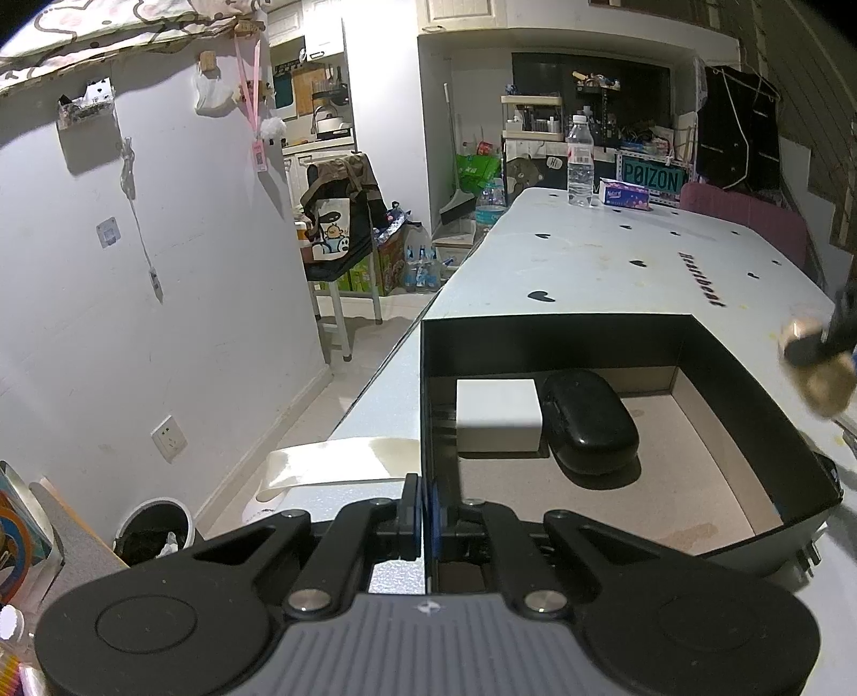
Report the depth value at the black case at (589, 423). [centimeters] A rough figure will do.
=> Approx. 21 centimeters
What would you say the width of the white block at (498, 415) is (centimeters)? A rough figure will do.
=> Approx. 5 centimeters
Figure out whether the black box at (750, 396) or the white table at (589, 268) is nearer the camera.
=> The black box
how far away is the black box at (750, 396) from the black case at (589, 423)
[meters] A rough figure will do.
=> Approx. 0.11 meters
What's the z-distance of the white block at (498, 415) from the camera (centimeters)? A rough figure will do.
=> Approx. 23 centimeters
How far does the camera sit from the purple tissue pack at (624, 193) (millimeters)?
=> Approx. 800 millimeters
